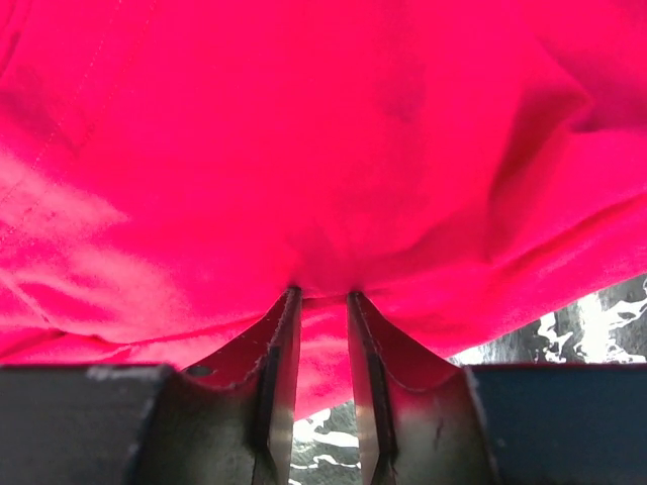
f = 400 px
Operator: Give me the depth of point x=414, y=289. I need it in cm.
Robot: 13.9 cm
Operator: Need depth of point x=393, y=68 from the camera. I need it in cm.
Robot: 10.6 cm
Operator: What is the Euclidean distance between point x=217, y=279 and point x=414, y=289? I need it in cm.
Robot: 6.9 cm
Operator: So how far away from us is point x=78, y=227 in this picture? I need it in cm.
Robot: 12.8 cm
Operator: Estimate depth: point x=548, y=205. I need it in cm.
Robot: 12.0 cm
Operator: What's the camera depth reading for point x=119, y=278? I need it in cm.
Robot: 13.6 cm
